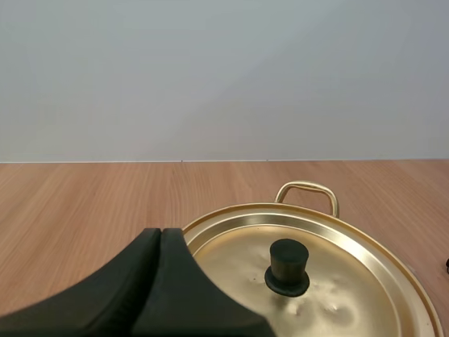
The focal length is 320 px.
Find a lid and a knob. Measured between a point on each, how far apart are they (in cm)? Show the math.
Lid: pixel (333, 293), depth ≈ 18.9 cm
Knob: pixel (286, 278), depth ≈ 18.4 cm
Offset across the image ≈ 3.2 cm
Depth offset = 18.9 - 18.4 = 0.5 cm
Straight-line distance = √(offset across the image² + depth offset²) = √(3.2² + 0.5²) = 3.2 cm
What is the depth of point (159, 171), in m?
0.480
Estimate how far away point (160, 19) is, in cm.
40.7
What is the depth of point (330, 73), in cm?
44.5
